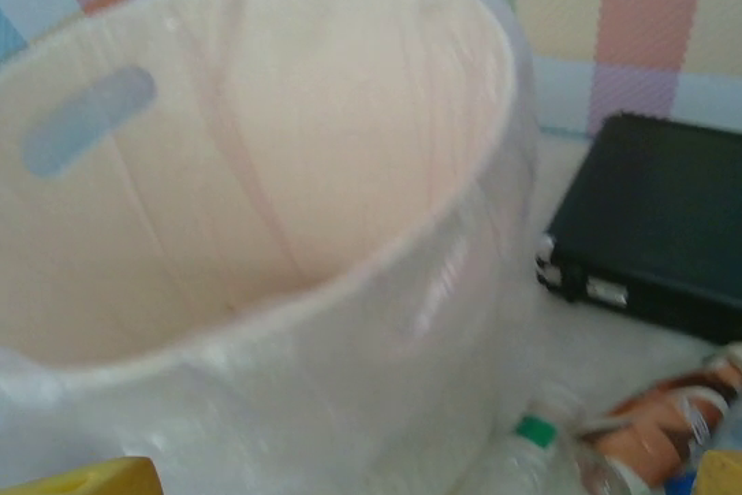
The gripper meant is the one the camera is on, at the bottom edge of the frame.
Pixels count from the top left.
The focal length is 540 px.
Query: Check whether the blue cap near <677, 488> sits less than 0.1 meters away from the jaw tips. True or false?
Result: False
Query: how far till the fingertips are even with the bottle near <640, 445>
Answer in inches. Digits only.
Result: 7.5
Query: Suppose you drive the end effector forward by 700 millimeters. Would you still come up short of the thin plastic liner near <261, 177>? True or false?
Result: False
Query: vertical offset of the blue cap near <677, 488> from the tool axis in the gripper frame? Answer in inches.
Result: 7.7 down
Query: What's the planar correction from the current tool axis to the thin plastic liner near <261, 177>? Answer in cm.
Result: 11.7 left and 3.2 down
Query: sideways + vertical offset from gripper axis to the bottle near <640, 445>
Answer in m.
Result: 0.138 right and 0.168 down
